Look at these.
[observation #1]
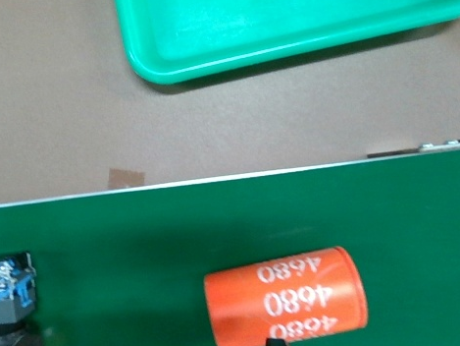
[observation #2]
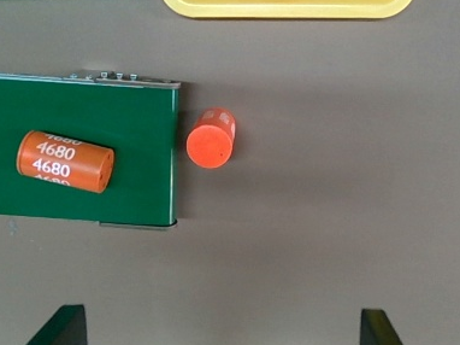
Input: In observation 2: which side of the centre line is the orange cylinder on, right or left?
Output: left
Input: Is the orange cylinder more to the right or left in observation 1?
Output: right
